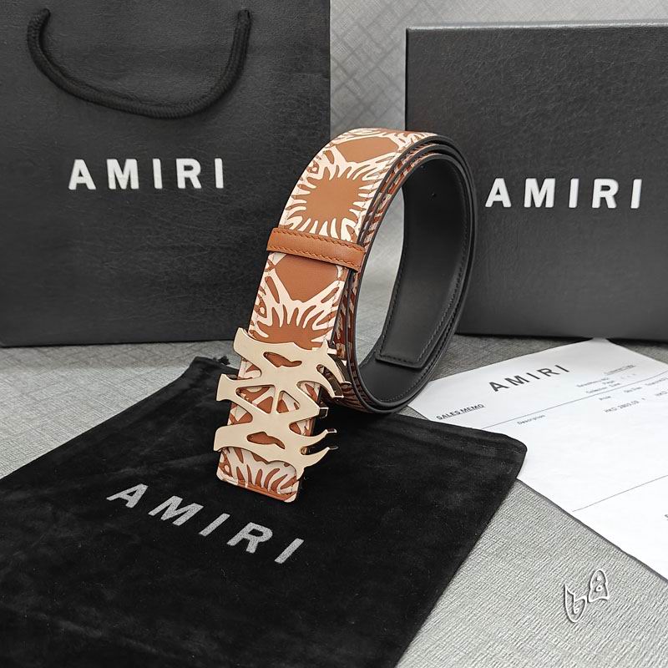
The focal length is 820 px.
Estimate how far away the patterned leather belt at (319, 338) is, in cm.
38.0
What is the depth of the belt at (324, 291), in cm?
38.0
